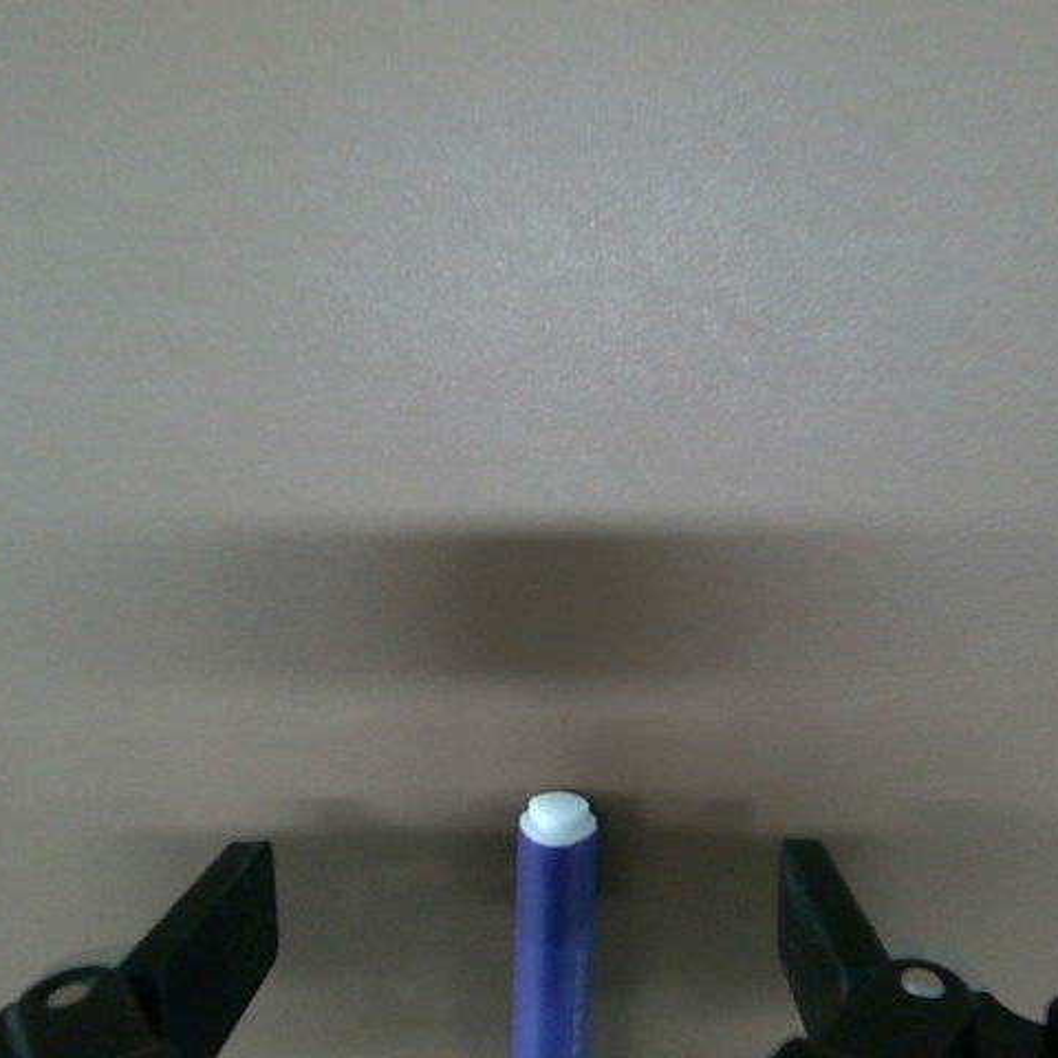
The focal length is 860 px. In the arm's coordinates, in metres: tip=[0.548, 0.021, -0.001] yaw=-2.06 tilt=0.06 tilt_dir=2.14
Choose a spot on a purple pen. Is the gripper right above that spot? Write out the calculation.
Purple pen: pixel (558, 937)
Going straight down, the gripper lands at: (528, 861)
Gap right in the picture ≈ 0.006 m
Gap up in the picture ≈ -0.013 m
Picture right, in the arm's axes = (cos(yaw), sin(yaw)) = (cos(-2.06), sin(-2.06)) = (-0.470, -0.883)
Picture up, in the arm's axes = (-sin(yaw), cos(yaw)) = (0.883, -0.470)
Move = gap right * picture right + gap up * picture up = 0.006 * (-0.470, -0.883) + (-0.013) * (0.883, -0.470) = (-0.014, 0.001) m
Goal = tip + move = (0.548, 0.021) + (-0.014, 0.001) = (0.534, 0.022) m
Distance to move = sqrt((-0.014)^2 + 0.001^2) = 0.014 m
Lined up (within 0.02 m)? 0.014 < 0.02, so yes
